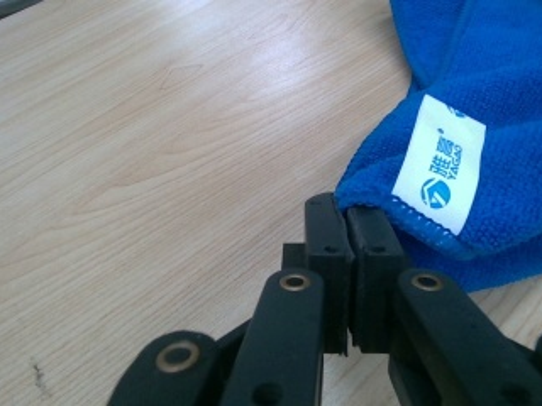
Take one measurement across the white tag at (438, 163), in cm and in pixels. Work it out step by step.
True span ≈ 2.4 cm
Opposite edges: (406, 153), (477, 176)
Span in pixels = √((477 - 406)² + (176 - 153)²) = 75 px
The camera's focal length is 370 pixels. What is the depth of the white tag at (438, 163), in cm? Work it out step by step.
Depth = focal length × true span / span in pixels = 370 × 2.4 / 75 = 11.8 cm
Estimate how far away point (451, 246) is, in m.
0.100
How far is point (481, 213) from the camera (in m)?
0.105
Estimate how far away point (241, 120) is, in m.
0.203
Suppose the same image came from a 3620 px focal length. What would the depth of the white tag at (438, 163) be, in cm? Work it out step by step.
Depth = focal length × true span / span in pixels = 3620 × 2.4 / 75 = 115.8 cm
